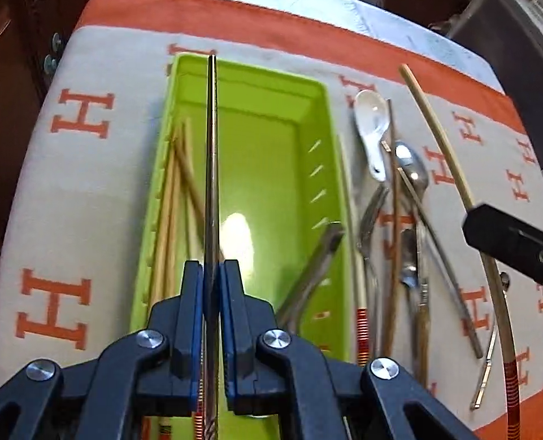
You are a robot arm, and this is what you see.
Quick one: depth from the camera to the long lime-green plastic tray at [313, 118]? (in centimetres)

26.2 cm

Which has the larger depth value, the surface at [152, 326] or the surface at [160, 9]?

The surface at [160, 9]

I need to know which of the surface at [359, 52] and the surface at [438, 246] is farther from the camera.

The surface at [359, 52]

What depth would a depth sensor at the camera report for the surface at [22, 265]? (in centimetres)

17.7 cm

